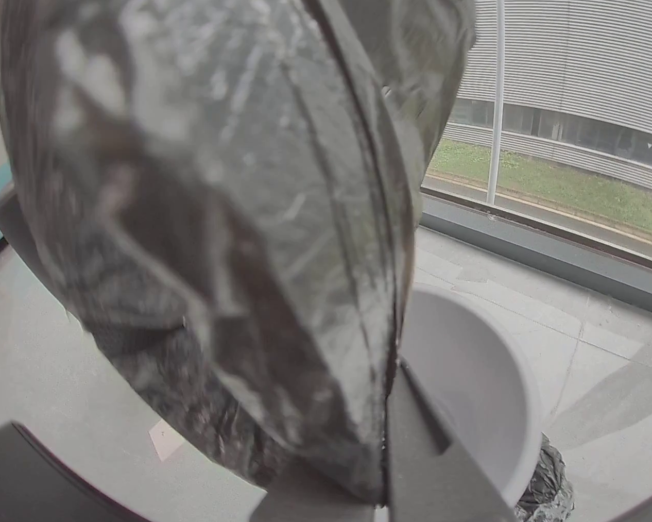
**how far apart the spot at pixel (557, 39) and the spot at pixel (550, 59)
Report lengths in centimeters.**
Approximately 8.6cm.

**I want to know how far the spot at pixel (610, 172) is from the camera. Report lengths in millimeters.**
It's roughly 281mm from the lens.

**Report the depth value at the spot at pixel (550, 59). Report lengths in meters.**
Around 0.271m.

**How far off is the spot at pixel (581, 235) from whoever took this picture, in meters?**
About 0.387m from the camera.

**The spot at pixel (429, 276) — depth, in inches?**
Its depth is about 20.9in.

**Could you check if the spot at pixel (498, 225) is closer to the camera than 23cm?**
nope

